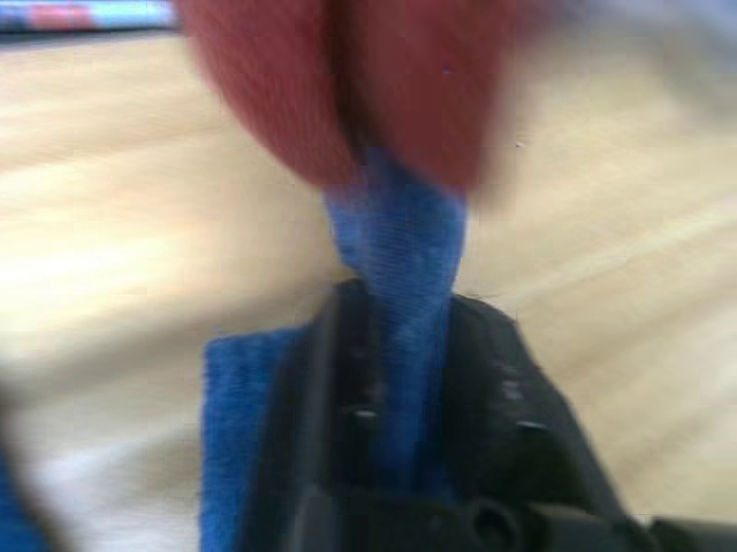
Give the depth of the surface at (98, 320) relative to the camera. I need it in millimeters. Leave out the unit. 122
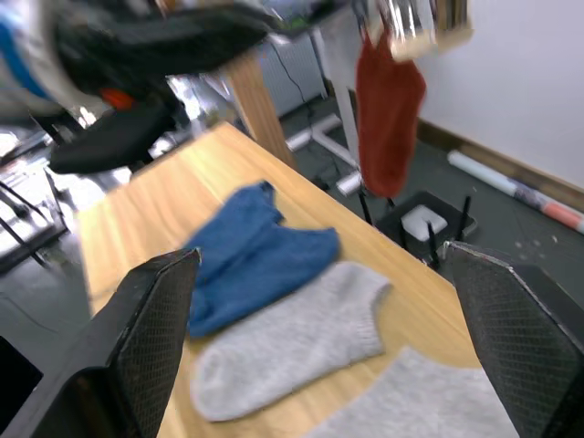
Give the depth of the surface at (339, 265) relative to the camera. I need it in millimeters. Leave out the unit. 360
